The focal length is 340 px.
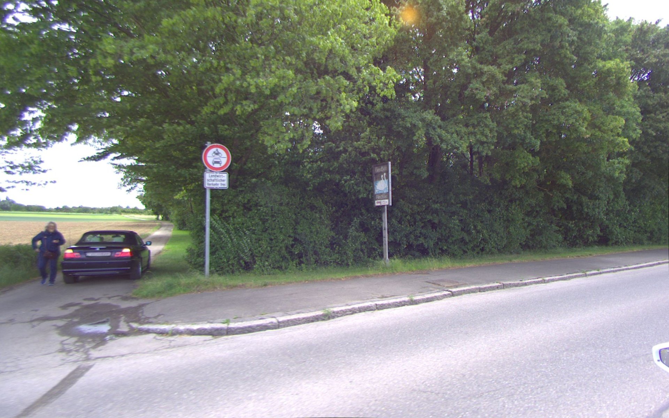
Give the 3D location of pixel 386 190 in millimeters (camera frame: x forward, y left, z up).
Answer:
(9289, -1330, 539)

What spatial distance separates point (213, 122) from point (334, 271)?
516 cm

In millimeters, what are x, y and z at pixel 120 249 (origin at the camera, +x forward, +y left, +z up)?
(8888, 5613, -954)

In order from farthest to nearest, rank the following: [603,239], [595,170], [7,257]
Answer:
[603,239]
[595,170]
[7,257]

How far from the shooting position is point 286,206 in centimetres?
1111

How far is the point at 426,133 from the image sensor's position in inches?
392

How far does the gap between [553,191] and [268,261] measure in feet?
42.0

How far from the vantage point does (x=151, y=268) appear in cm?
1126

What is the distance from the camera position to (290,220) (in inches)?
429

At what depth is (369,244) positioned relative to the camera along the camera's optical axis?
13355mm

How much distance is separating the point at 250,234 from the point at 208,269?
4.93 feet

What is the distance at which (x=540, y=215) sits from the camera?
16.5m

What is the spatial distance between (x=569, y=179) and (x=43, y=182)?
20691 mm

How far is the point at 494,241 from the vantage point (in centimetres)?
1451

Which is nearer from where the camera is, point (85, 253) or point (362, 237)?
point (85, 253)

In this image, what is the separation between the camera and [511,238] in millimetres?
14533

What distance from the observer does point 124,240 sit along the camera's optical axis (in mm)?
9261

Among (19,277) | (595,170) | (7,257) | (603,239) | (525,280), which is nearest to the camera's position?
(525,280)

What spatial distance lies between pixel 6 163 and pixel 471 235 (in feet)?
53.6

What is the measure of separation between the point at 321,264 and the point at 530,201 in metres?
9.38

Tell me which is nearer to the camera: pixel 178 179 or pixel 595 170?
pixel 178 179

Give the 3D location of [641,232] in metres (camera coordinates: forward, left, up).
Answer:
(20.65, -18.33, -1.19)

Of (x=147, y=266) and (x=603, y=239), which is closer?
(x=147, y=266)
